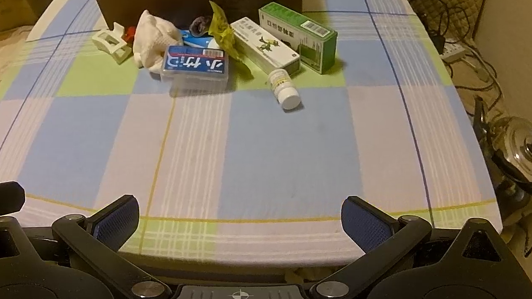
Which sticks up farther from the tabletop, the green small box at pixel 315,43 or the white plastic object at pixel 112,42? The green small box is taller.
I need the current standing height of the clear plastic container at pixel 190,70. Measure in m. It stands 0.045 m high.
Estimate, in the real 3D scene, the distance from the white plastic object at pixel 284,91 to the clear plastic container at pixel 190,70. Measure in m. Somewhere around 0.118 m.
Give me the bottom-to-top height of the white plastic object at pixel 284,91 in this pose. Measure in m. I'd say 0.025 m.
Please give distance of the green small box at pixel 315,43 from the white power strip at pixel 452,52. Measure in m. Somewhere around 0.716 m.
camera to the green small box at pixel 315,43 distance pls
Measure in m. 0.378 m.
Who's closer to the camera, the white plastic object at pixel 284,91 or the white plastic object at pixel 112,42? The closer one is the white plastic object at pixel 284,91.
